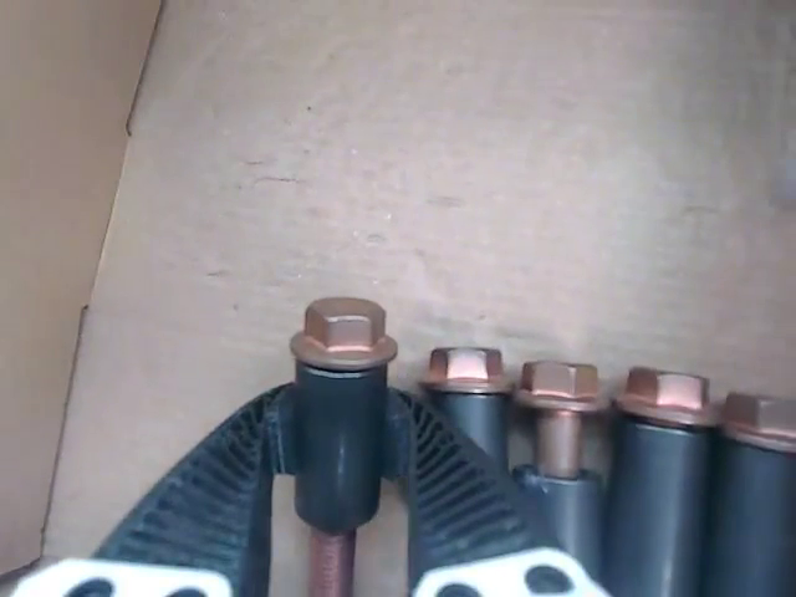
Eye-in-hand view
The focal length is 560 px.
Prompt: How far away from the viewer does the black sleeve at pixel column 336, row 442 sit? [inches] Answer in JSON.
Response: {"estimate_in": 4.4}

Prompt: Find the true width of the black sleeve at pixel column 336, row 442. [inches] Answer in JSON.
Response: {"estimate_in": 0.7}

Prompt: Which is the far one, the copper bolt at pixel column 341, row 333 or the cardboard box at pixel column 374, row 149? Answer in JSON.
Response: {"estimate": "cardboard box"}

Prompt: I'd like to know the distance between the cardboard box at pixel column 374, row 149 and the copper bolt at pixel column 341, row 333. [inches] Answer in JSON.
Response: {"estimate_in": 3.0}

